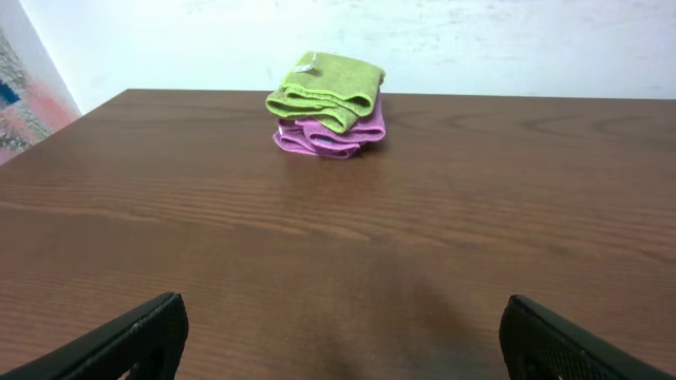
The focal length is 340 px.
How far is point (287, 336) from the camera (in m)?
0.25
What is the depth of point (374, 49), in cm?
58.1
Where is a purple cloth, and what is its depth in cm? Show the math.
Location: (303, 137)
Edge pixels: (279, 146), (383, 122)
Apparent size = √((383 - 279)² + (146 - 122)²) = 107 px
Actual size ≈ 13.8 cm
Depth = focal length · actual size / apparent size = 340 · 13.8 / 107 = 43.9 cm
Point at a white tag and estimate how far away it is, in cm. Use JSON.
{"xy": [301, 69], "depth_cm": 43.1}
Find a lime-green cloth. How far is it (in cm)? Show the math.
Location: (327, 94)
Edge pixels: (284, 79), (374, 103)
Apparent size = √((374 - 284)² + (103 - 79)²) = 93 px
Actual size ≈ 11.4 cm
Depth = focal length · actual size / apparent size = 340 · 11.4 / 93 = 41.7 cm
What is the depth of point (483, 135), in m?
0.47
